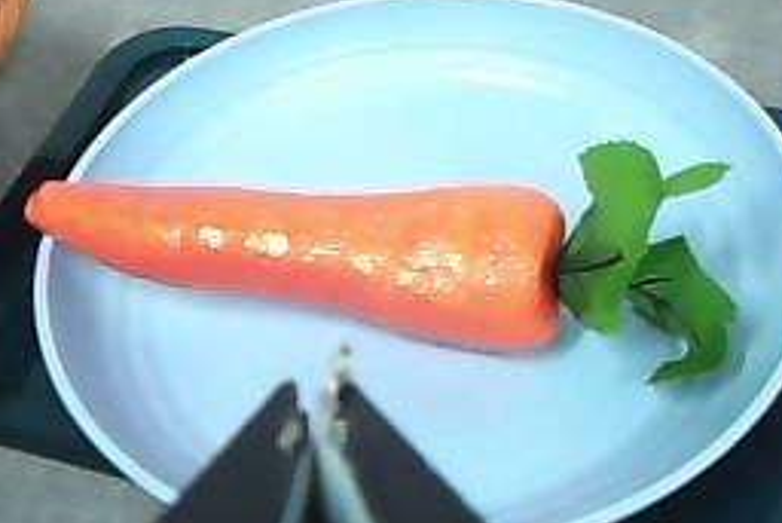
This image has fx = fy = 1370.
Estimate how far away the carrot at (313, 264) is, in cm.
35.6
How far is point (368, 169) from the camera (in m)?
0.411
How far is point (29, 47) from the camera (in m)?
0.491
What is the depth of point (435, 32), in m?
0.431
